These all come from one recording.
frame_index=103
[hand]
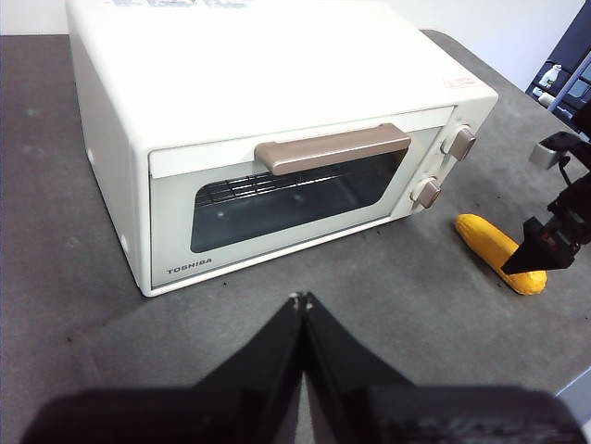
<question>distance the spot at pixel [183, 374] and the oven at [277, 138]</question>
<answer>Straight line: 22.2 centimeters.</answer>
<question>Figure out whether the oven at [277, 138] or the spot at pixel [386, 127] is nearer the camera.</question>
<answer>The oven at [277, 138] is closer.</answer>
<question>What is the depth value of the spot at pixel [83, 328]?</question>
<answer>Roughly 37.7 centimeters from the viewpoint.</answer>
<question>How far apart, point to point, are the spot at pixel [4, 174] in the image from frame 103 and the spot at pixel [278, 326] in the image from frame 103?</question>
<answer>Best guess: 48.7 centimeters.</answer>
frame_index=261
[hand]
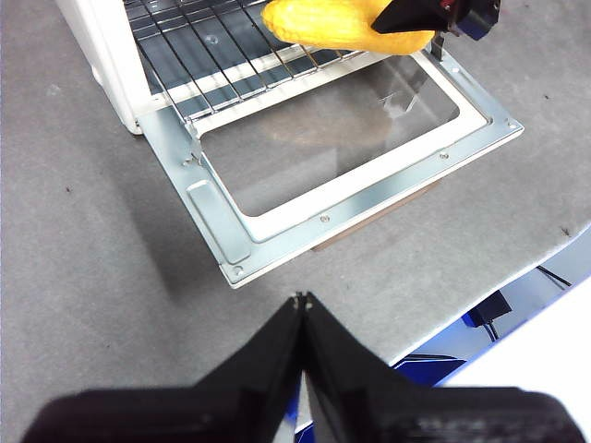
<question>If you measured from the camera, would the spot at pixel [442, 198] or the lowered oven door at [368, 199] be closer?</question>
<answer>It's the lowered oven door at [368, 199].</answer>
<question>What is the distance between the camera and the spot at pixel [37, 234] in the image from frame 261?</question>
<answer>Around 32.9 centimeters.</answer>
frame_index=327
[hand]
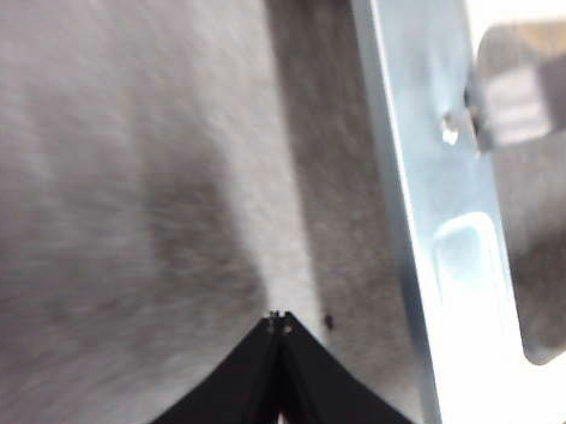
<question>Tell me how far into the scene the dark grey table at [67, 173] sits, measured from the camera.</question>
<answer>Roughly 12.5 centimeters from the viewpoint.</answer>
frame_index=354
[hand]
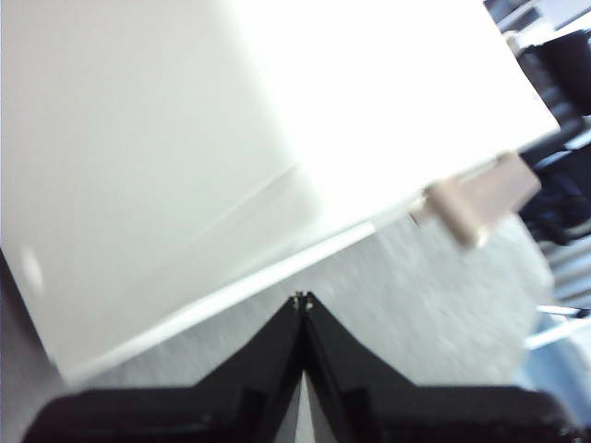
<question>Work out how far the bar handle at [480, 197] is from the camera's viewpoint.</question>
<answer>Maybe 17.2 centimeters.</answer>
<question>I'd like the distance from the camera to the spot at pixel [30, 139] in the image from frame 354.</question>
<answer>Approximately 15.9 centimeters.</answer>
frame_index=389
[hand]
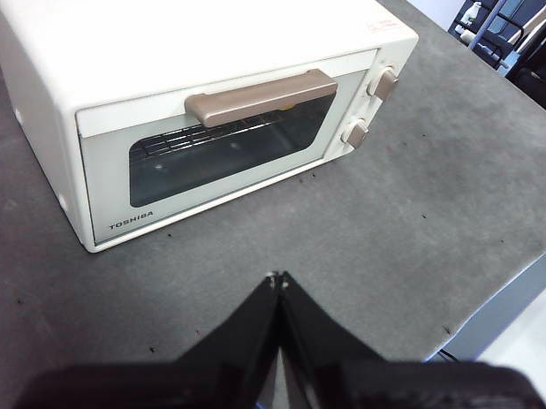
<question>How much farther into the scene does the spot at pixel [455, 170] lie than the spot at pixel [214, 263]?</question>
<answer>Roughly 20.6 centimeters farther from the camera.</answer>
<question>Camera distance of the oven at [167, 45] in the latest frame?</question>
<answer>About 29.8 centimeters from the camera.</answer>
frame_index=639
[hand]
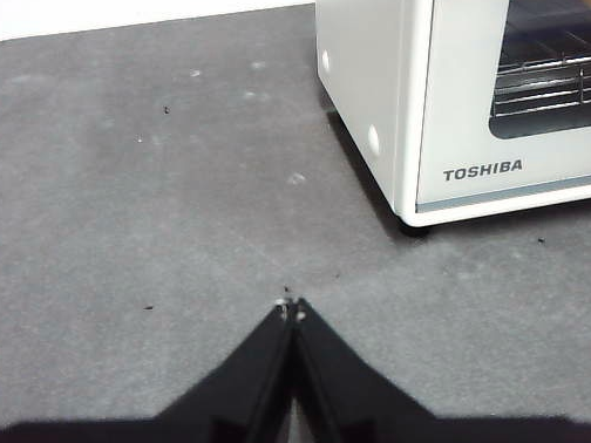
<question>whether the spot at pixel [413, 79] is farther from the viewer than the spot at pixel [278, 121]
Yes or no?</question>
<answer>No</answer>
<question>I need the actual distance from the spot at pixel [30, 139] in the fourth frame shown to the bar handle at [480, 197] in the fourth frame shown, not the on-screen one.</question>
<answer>roughly 17.7 centimeters</answer>
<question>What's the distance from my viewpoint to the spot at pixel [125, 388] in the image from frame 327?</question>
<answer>The spot at pixel [125, 388] in the image from frame 327 sits about 13.0 centimeters away.</answer>
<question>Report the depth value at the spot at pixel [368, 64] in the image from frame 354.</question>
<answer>About 16.6 centimeters.</answer>
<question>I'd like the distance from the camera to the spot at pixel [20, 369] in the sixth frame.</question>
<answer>It's 25.6 centimeters away.</answer>
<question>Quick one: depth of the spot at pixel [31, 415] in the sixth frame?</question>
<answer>The depth is 23.7 centimeters.</answer>
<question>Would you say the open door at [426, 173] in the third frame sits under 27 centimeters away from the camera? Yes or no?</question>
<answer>Yes</answer>
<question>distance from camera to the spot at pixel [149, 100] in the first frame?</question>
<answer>It's roughly 28.3 centimeters from the lens.</answer>
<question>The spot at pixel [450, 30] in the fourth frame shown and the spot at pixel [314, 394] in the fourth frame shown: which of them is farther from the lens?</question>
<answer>The spot at pixel [450, 30] in the fourth frame shown, by depth.</answer>
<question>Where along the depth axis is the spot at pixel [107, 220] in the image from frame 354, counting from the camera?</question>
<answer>Somewhere near 15.7 centimeters.</answer>
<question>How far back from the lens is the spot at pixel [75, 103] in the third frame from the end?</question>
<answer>Estimated at 15.0 centimeters.</answer>
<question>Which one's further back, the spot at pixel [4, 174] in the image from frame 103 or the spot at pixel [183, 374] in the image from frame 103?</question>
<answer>It would be the spot at pixel [4, 174] in the image from frame 103.</answer>
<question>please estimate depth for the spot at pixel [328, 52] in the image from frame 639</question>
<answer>Estimated at 38.0 centimeters.</answer>
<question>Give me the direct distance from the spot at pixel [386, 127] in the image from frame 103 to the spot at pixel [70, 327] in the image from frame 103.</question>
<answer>~32.5 centimeters</answer>
